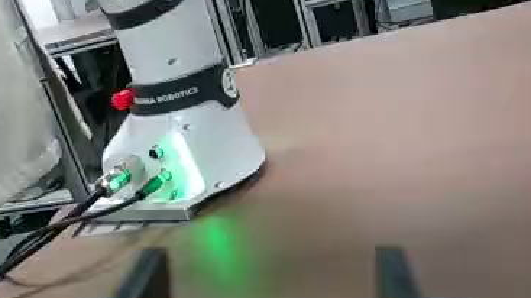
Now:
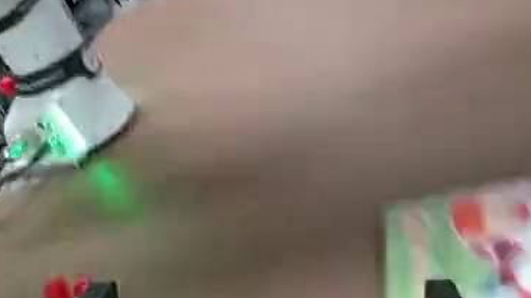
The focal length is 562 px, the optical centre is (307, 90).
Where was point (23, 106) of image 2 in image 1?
[137, 126]
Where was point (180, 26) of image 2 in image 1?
[314, 83]
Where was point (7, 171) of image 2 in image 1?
[99, 208]
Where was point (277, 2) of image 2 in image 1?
[443, 64]
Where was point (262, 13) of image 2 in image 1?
[426, 74]
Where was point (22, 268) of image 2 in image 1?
out of view
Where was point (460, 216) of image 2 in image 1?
out of view
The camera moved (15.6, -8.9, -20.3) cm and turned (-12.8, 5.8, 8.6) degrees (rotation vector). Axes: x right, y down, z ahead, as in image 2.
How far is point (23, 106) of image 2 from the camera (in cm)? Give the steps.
Same point in image 1: (137, 126)
Lens distortion: small
With the camera's turn undone = (137, 126) rotated by (12.8, -5.8, -8.6) degrees = (70, 30)
Parallax in y = 30 - 106 = -76 px
Pixels from centre = 30 - 90 = -60 px
Depth = (focal length * move down - pixels from centre * move ahead) / parallax = (562 * (-8.9) - (-60) * (-20.3)) / (-76) = (-5001.8 - 1218) / (-76) = -6219.8 / (-76) = 81.8 cm
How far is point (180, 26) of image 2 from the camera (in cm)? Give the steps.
Same point in image 1: (314, 83)
Lens distortion: small
With the camera's turn undone = (314, 83) rotated by (12.8, -5.8, -8.6) degrees = (246, -42)
Parallax in y = -42 - 26 = -68 px
Pixels from centre = -42 - 90 = -132 px
Depth = (focal length * move down - pixels from centre * move ahead) / parallax = (562 * (-8.9) - (-132) * (-20.3)) / (-68) = (-5001.8 - 2679.6) / (-68) = -7681.4 / (-68) = 113.0 cm
